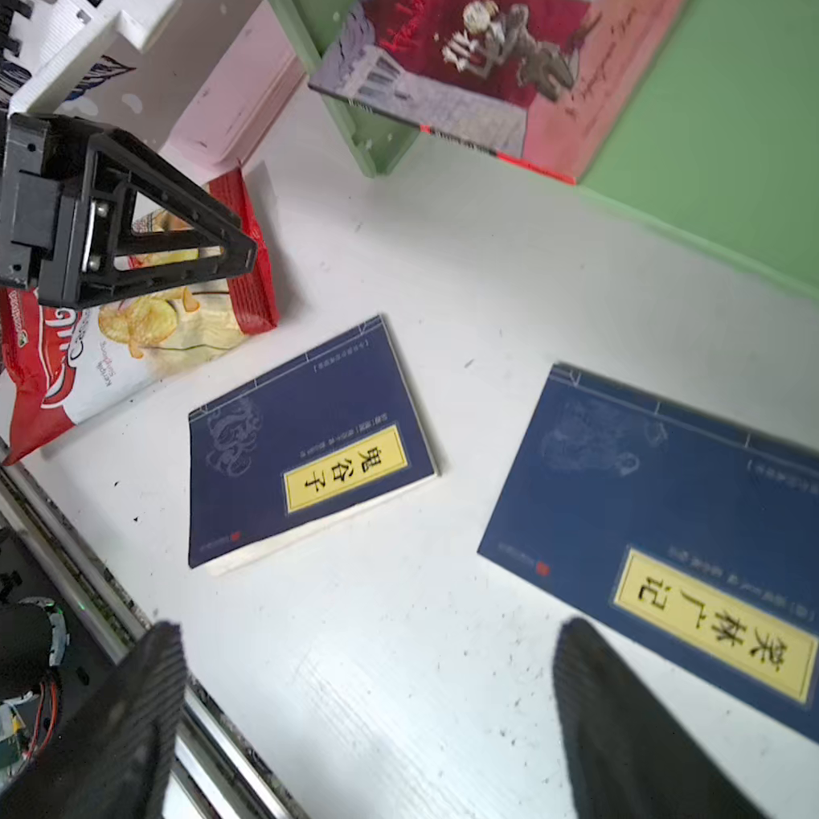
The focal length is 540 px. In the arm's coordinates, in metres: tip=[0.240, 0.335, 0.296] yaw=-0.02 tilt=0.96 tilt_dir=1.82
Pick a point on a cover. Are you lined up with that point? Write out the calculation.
Cover: pixel (505, 30)
Where the gripper would land, going straight down: (533, 625)
Error right in the image ≈ 0.032 m (measured in the arm's xy plane; from this camera angle, the point appears left of the landing spot)
Error up in the image ≈ 0.298 m
Image right, in the arm's axes = (cos(yaw), sin(yaw)) = (cos(-0.02), sin(-0.02)) = (1.000, -0.020)
Image up, in the arm's axes = (-sin(yaw), cos(yaw)) = (0.020, 1.000)
Move = error right × image right + error up × image up = 0.032 × (1.000, -0.020) + 0.298 × (0.020, 1.000) = (0.038, 0.297) m
New position = tip + move = (0.240, 0.335) + (0.038, 0.297) = (0.278, 0.632) m
Distance to move = √(0.038² + 0.297²) = 0.299 m
Lined up (within 0.02 m)? 0.299 ≥ 0.02, so no
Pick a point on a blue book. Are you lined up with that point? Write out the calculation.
Blue book: pixel (703, 533)
Where the gripper would land, going straight down: (533, 625)
Error right in the image ≈ 0.100 m
Error up in the image ≈ 0.045 m
Image right, in the arm's axes = (cos(yaw), sin(yaw)) = (cos(-0.02), sin(-0.02)) = (1.000, -0.020)
Image up, in the arm's axes = (-sin(yaw), cos(yaw)) = (0.020, 1.000)
Move = error right × image right + error up × image up = 0.100 × (1.000, -0.020) + 0.045 × (0.020, 1.000) = (0.101, 0.043) m
New position = tip + move = (0.240, 0.335) + (0.101, 0.043) = (0.341, 0.378) m
Distance to move = √(0.101² + 0.043²) = 0.110 m
Lined up (within 0.02 m)? 0.110 ≥ 0.02, so no
